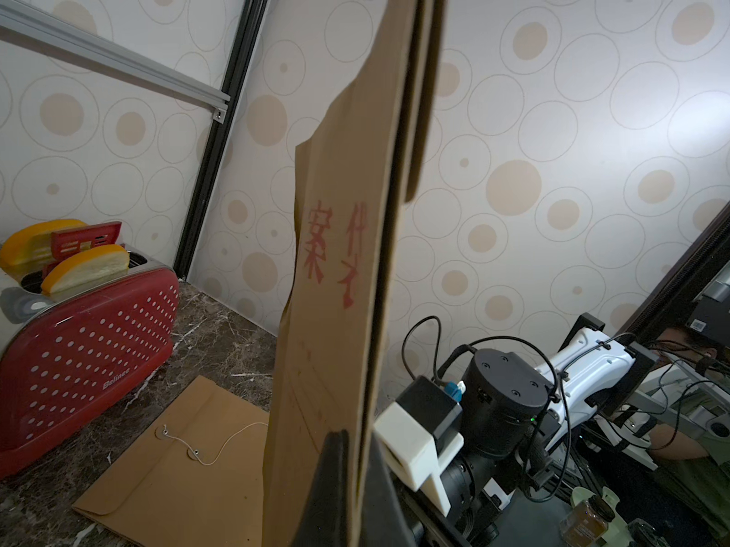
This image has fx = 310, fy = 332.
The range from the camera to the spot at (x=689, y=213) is 0.62 meters.
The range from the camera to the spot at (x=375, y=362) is 0.07 meters.
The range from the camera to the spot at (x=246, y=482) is 0.44 meters.
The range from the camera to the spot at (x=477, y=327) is 0.74 meters.
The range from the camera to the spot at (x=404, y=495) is 0.21 meters.
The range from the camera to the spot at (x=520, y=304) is 0.71 meters.
